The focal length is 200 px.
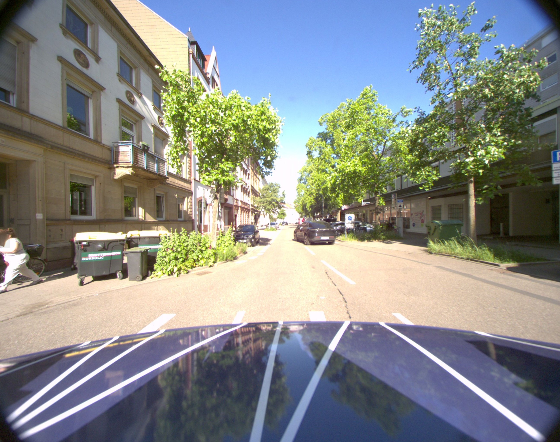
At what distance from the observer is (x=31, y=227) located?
19.7ft

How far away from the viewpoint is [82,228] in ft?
24.6

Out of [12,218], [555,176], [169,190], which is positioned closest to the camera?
[12,218]

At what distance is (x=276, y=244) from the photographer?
47.7 ft

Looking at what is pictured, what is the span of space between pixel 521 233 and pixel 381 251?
1199 centimetres

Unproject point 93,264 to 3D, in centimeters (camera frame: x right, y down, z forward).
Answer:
(-494, 107, 517)

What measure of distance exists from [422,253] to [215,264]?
398 inches

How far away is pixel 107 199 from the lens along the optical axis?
28.0 feet

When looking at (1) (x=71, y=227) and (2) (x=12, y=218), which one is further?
(1) (x=71, y=227)

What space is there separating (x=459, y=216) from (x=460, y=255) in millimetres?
11135

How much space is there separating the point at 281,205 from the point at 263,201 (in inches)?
146

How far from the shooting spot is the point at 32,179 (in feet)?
19.7

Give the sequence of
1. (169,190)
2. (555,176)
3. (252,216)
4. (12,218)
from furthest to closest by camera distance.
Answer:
(252,216), (169,190), (555,176), (12,218)

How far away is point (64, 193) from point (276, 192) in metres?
26.0

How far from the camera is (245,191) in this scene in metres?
35.0

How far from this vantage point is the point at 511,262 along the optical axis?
721 centimetres

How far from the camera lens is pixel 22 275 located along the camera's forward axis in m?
4.87

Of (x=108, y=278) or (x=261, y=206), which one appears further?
(x=261, y=206)

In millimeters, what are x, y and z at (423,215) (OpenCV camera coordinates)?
(14264, -739, 19627)

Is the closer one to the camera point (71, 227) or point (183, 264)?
point (183, 264)

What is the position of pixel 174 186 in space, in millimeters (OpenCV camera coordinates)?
(-7316, -2520, 13476)

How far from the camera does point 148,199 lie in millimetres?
11032

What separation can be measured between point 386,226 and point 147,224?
2549 centimetres
